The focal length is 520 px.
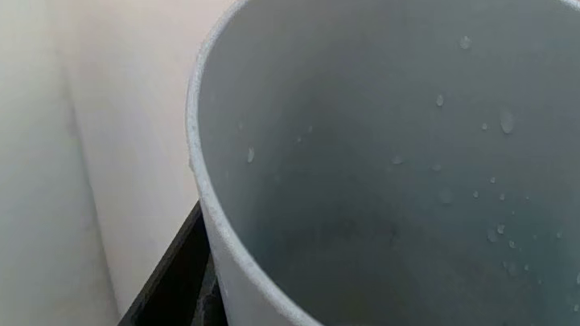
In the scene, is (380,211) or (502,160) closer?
(502,160)

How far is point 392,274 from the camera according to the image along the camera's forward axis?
0.138 metres

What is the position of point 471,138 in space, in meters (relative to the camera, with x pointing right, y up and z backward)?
(0.037, 0.005, -0.105)

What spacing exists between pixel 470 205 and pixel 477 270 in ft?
0.056

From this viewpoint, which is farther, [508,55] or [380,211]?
[380,211]

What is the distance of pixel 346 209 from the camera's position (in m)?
0.128

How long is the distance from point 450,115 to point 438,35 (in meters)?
0.017

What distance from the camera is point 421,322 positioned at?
14.1 centimetres

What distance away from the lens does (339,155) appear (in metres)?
0.119

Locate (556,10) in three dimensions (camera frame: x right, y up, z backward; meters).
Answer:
(0.045, 0.026, -0.087)

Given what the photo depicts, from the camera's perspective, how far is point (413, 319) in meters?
0.143

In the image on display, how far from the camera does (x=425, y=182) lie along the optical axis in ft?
0.388

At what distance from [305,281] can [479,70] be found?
71 mm

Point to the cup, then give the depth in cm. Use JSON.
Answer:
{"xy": [467, 189], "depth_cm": 11.1}

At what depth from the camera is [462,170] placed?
4.34 inches

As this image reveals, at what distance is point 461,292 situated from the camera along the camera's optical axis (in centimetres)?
12.5

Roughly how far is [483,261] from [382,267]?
0.030 metres
